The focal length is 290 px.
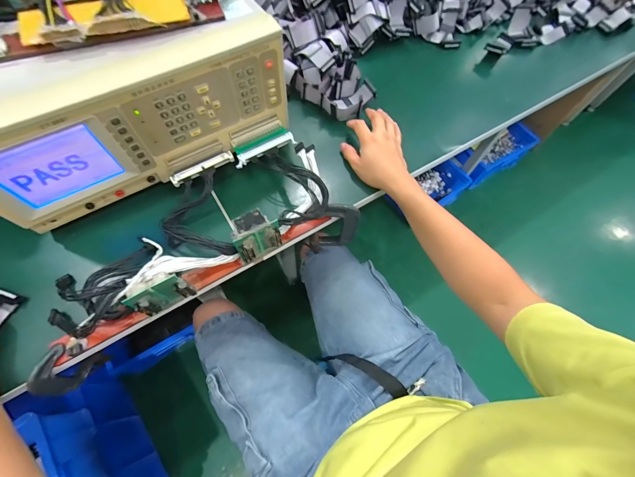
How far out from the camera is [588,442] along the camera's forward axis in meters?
0.22

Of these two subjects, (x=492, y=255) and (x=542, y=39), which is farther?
(x=542, y=39)

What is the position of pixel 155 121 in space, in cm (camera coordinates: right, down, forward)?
(-21.5, -15.5, 38.8)

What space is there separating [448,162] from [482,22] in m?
0.66

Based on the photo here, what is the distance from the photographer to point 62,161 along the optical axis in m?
0.37

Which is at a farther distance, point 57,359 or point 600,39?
point 600,39

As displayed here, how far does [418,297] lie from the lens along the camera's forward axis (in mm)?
1269

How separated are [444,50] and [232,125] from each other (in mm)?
562

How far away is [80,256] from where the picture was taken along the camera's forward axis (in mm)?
434

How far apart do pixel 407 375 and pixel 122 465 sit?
0.86 m

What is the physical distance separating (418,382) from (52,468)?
70.1 centimetres

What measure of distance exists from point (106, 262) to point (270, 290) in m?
0.81

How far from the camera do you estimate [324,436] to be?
43.8 centimetres

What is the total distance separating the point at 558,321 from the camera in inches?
12.93

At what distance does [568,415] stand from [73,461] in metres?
0.86

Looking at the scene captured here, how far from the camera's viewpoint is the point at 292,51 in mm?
597

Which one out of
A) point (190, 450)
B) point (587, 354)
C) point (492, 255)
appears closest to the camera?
point (587, 354)

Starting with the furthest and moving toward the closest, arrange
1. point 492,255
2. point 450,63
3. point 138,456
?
point 138,456 → point 450,63 → point 492,255

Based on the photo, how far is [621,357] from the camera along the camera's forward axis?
0.26 m

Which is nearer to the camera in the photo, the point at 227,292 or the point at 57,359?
the point at 57,359

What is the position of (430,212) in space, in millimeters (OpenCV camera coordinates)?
(177, -40, 456)

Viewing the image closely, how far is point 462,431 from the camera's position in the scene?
0.29m

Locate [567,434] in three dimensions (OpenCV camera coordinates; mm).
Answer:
(197, 154, 229)
